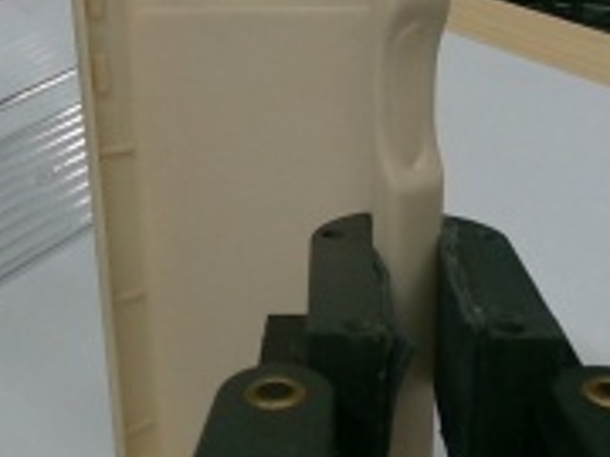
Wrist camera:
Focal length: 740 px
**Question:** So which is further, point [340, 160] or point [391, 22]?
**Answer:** In this photo, of point [340, 160] and point [391, 22], the more distant one is point [340, 160].

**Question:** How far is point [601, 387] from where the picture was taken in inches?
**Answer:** The estimated depth of point [601, 387] from the camera is 2.8 inches.

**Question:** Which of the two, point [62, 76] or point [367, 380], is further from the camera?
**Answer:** Checking point [62, 76] against point [367, 380], the farther from the camera turns out to be point [62, 76].

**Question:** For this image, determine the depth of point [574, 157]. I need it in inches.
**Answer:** The distance between the lens and point [574, 157] is 13.6 inches.

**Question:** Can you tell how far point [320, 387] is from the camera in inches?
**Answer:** In this image, the depth of point [320, 387] is roughly 2.8 inches.

